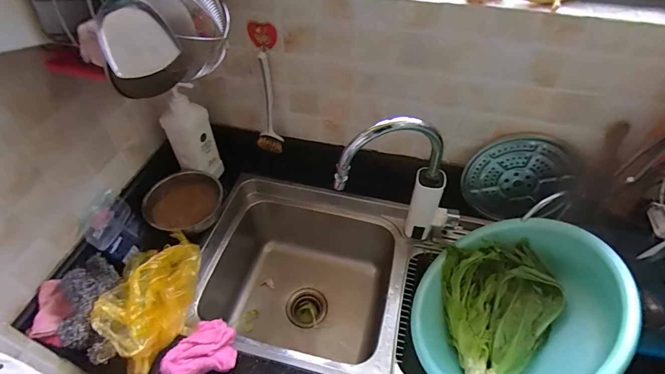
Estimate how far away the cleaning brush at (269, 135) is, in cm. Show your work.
Edges: (265, 51), (264, 150)
Physical size across the line of sight ≈ 22.0 cm
Size in pixels = √((265 - 264)² + (150 - 51)²) = 99 px
Focal length ≈ 380 px
Depth = focal length · physical size / size in pixels = 380 · 22.0 / 99 = 84.4 cm
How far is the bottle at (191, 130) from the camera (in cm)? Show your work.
Edges: (172, 87), (216, 178)
Physical size across the line of sight ≈ 22.9 cm
Size in pixels = √((216 - 172)² + (178 - 87)²) = 101 px
Depth = focal length · physical size / size in pixels = 380 · 22.9 / 101 = 86.2 cm
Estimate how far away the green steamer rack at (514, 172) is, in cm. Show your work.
Edges: (462, 172), (568, 172)
Physical size across the line of sight ≈ 23.5 cm
Size in pixels = 568 - 462 = 106 px
Depth = focal length · physical size / size in pixels = 380 · 23.5 / 106 = 84.2 cm
